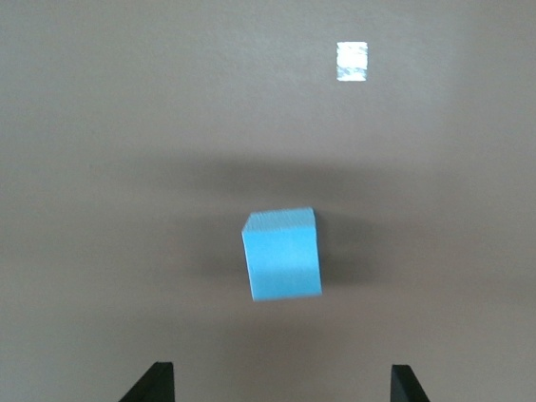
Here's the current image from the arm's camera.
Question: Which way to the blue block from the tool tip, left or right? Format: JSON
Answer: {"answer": "left"}

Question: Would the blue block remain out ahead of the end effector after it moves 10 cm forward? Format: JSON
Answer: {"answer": true}

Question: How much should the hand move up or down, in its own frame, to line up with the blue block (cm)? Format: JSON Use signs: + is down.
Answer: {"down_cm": -4.6}

